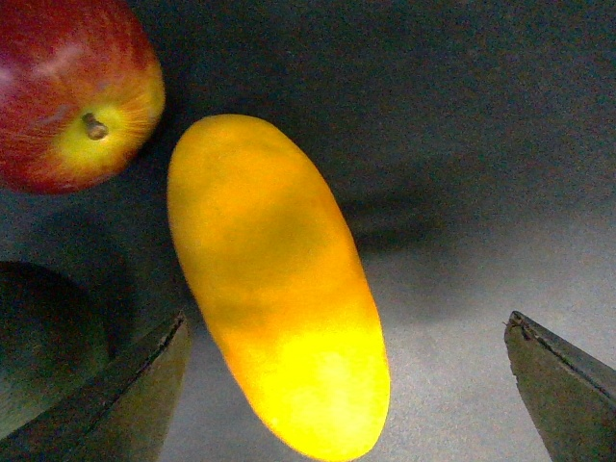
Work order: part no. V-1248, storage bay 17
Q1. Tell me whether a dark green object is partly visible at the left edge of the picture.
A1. Yes, it is.

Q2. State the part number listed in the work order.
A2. V-1248

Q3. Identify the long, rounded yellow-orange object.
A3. It looks like a mango.

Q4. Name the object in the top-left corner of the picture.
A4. A red apple

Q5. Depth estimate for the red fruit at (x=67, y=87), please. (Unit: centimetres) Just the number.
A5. 10.2

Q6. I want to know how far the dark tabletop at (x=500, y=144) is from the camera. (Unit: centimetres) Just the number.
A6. 15.2

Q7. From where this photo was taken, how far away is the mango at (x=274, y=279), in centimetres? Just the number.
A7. 10.8

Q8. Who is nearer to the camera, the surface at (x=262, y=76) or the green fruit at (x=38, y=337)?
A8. green fruit at (x=38, y=337)

